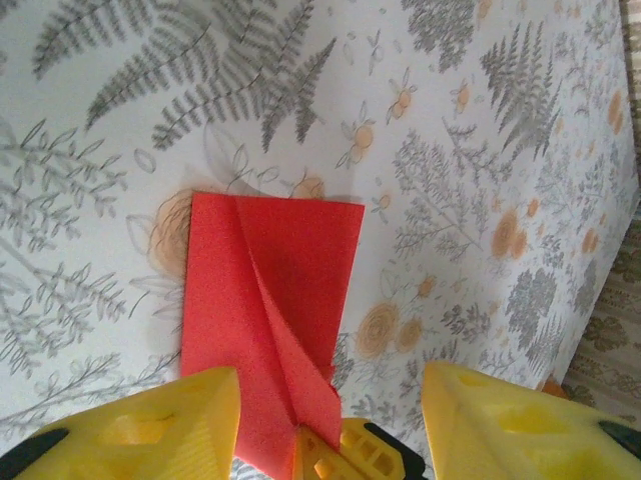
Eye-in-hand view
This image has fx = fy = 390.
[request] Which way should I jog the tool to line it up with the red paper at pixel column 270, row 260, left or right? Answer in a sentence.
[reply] In the photo, the red paper at pixel column 270, row 260 is found to the left of the gripper.
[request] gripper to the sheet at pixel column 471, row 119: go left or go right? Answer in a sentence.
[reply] With the gripper as reference, the sheet at pixel column 471, row 119 sits to the right.
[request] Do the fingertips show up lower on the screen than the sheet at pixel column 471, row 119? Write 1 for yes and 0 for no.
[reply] 1.
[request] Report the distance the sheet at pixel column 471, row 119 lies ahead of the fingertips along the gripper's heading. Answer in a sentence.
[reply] Counting only the direction the gripper points, the sheet at pixel column 471, row 119 is ahead of the jaw tips by 8.2 inches.
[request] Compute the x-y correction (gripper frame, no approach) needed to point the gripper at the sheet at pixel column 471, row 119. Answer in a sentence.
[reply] It's 3.9 inches right and 1.2 inches up in the gripper's frame.
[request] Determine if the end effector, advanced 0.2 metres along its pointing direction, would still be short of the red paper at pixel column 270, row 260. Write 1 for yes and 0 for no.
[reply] 0
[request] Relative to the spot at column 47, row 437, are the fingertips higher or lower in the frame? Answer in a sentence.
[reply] In the frame, the fingertips appear higher than the spot at column 47, row 437.
